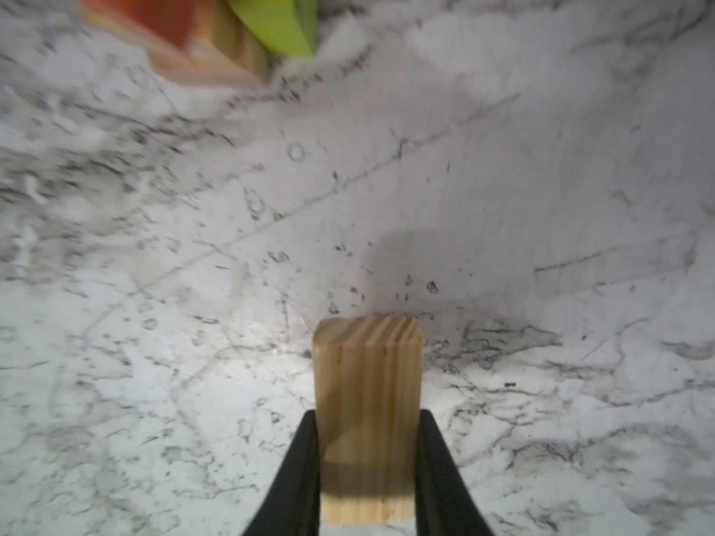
Operator: Compute the depth of the tan bar at (367, 366) in camera coordinates. Answer in inches. Reply in plain English.
Robot: Maybe 3.1 inches.
Operator: Compute the depth of the point at (399, 122) in camera coordinates. Answer in inches. Reply in plain English.
Robot: Maybe 3.8 inches.
Operator: Compute the depth of the point at (231, 367) in camera coordinates. Answer in inches. Reply in plain English.
Robot: Maybe 4.9 inches.
Operator: Compute the depth of the point at (655, 88) in camera coordinates. Answer in inches. Reply in plain English.
Robot: Maybe 3.5 inches.
Operator: Compute the depth of the point at (327, 311) in camera coordinates. Answer in inches. Reply in plain English.
Robot: Maybe 4.6 inches.
Operator: Compute the depth of the point at (59, 331) in camera coordinates. Answer in inches. Reply in plain English.
Robot: Maybe 4.9 inches.
Operator: Quick one: depth of the point at (60, 57) in inches? Reply in plain English.
Robot: The camera is 3.8 inches from the point at (60, 57).
